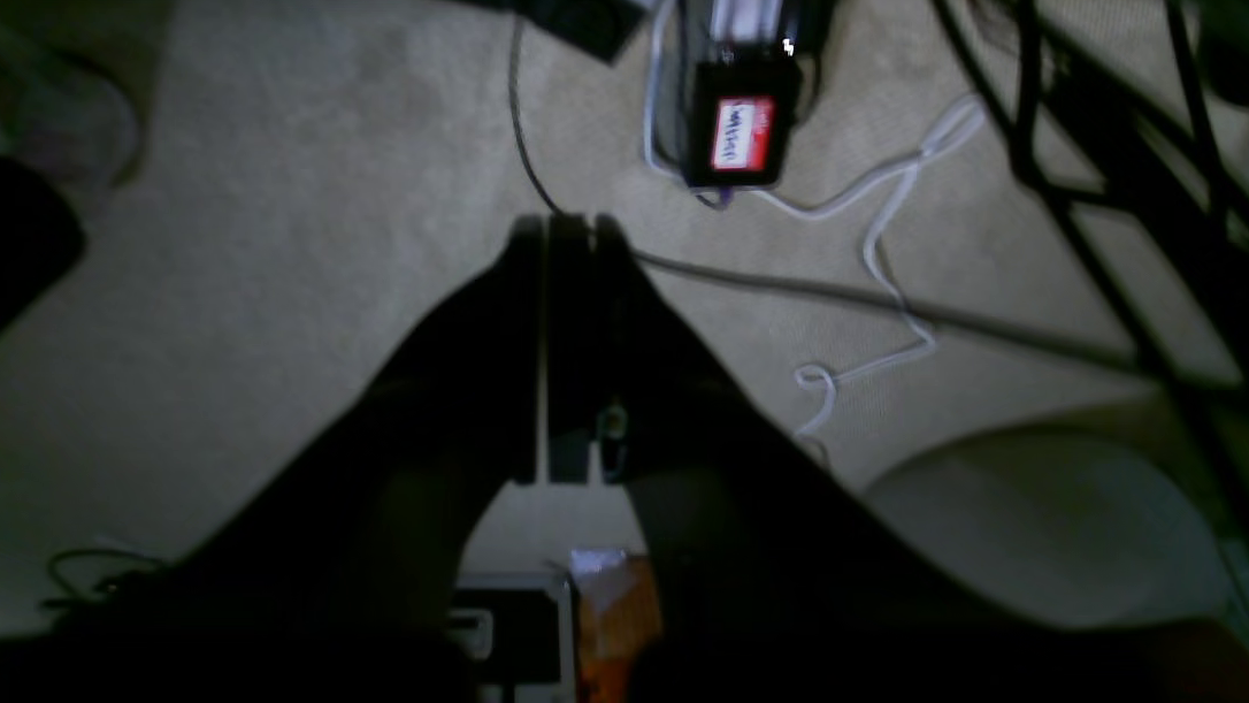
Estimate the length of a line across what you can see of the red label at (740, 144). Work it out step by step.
Physical size ≈ 7.7 cm
Edge pixels: (737, 172), (747, 97)
Size in the image = sqrt((747 - 737)^2 + (172 - 97)^2) = 76 px
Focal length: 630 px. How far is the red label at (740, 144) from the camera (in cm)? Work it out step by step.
Distance = focal length * physical size / size in the image = 630 * 7.7 / 76 = 63.8 cm
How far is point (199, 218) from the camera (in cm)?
78.6
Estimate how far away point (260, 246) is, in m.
0.810
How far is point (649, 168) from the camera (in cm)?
74.9
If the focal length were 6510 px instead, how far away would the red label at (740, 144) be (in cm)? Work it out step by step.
Distance = focal length * physical size / size in the image = 6510 * 7.7 / 76 = 659.6 cm
